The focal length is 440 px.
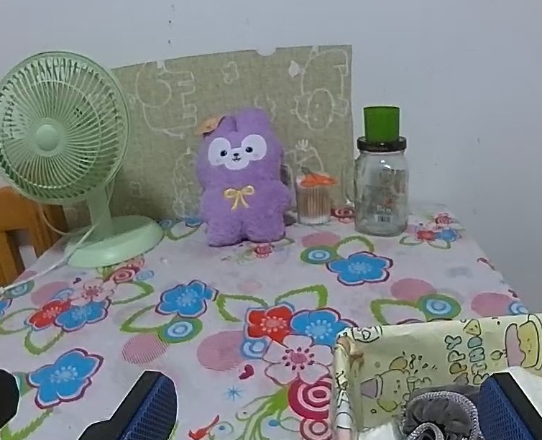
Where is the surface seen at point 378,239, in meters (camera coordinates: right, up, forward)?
(0.156, -0.027, 0.631)

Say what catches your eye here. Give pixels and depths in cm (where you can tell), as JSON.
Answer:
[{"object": "green fan", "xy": [60, 147], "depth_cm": 53.3}, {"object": "whole flowered tablecloth", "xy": [214, 342], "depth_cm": 43.2}, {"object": "glass mug jar", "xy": [382, 192]}, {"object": "purple plush toy", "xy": [243, 178], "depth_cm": 64.6}]

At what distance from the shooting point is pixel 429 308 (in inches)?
17.59

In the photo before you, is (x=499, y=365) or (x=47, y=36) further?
(x=47, y=36)

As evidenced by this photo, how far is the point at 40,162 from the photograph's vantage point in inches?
21.15

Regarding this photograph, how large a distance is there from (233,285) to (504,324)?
1.147ft

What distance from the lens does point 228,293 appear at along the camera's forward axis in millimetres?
522

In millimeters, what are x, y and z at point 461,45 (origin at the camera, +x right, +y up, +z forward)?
(311, 303, 661)

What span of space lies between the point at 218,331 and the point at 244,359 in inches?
2.25

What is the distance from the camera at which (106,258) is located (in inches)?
25.15

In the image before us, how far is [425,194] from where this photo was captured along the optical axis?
757mm

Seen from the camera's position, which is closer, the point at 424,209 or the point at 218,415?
the point at 218,415

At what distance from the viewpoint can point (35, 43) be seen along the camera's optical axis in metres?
0.698

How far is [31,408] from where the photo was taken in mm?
351

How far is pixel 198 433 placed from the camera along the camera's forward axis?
0.319 meters

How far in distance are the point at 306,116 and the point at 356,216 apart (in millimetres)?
195

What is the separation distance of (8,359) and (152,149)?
445 mm

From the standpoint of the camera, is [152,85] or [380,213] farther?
[152,85]
